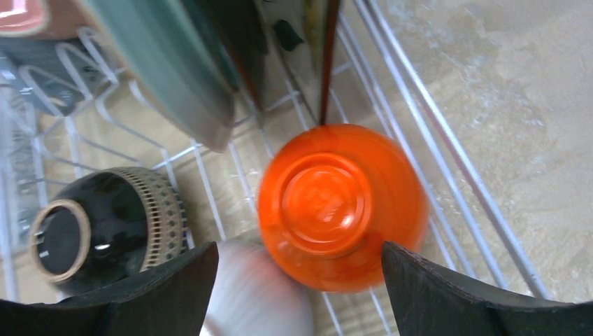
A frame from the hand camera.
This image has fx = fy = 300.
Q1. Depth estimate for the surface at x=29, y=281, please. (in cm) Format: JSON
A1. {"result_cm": 33}

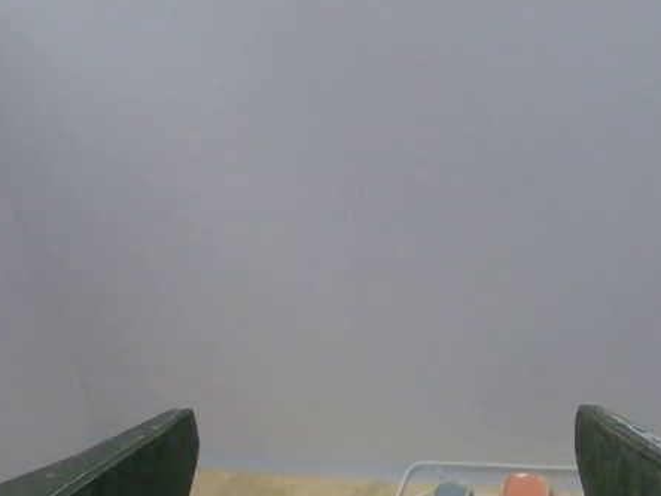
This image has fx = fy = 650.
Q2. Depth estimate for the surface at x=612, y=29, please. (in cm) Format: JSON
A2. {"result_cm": 60}

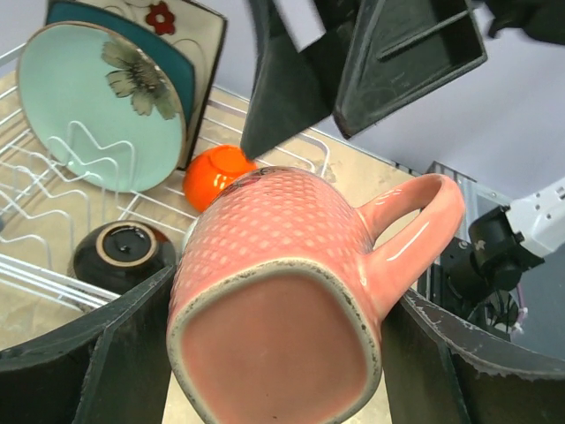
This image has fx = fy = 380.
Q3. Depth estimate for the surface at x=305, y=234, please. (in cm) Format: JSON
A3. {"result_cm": 10}

